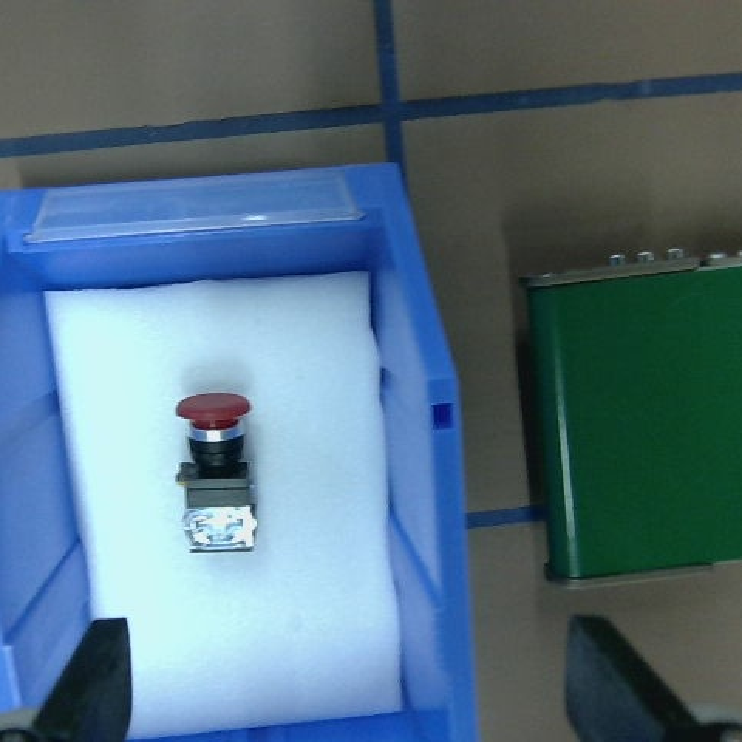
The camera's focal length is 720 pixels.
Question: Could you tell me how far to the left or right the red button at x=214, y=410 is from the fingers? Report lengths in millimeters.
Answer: That's 55 millimeters left.

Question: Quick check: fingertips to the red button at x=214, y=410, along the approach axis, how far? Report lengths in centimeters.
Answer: Around 19.2 centimeters forward.

